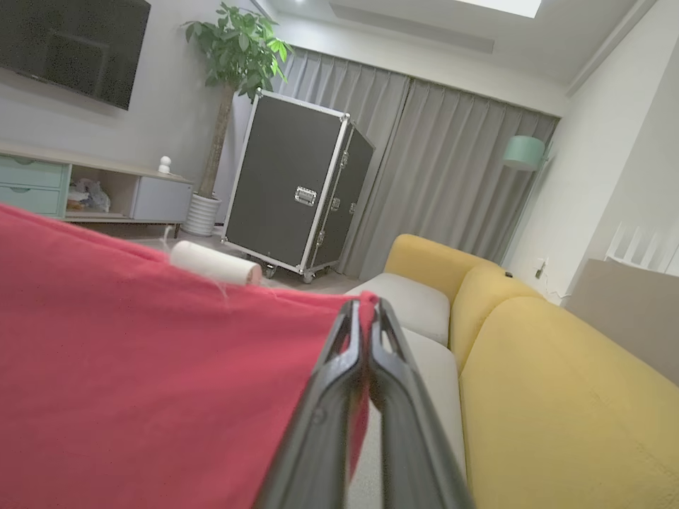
What distance separates the surface at <305, 184> from the surface at <329, 81>? Roughly is fine. Answer in a sentence.
The distance of the surface at <305, 184> from the surface at <329, 81> is about 1.6 m.
How far away from the viewer does the surface at <399, 181> sit? Roughly is fine. Answer in a sentence.
From the look of it, the surface at <399, 181> is 3.4 m from the camera.
How do the surface at <521, 358> and the surface at <230, 81> compare, which is closer to the camera? Answer in a sentence.
Between the surface at <521, 358> and the surface at <230, 81>, the one that comes first in depth is the surface at <521, 358>.
How far away from the viewer does the surface at <600, 371> sit? Roughly is fine. Answer in a sentence.
From the lens, the surface at <600, 371> is about 0.5 m away.
Which one is more in the foreground, the surface at <305, 184> or the surface at <560, 207>? Answer in a sentence.
Of the surface at <305, 184> and the surface at <560, 207>, the lower depth value goes to the surface at <560, 207>.
At what distance from the camera does the surface at <329, 81> appear? Roughly is fine. Answer in a sentence.
Looking through the camera, the surface at <329, 81> is about 3.6 m away.
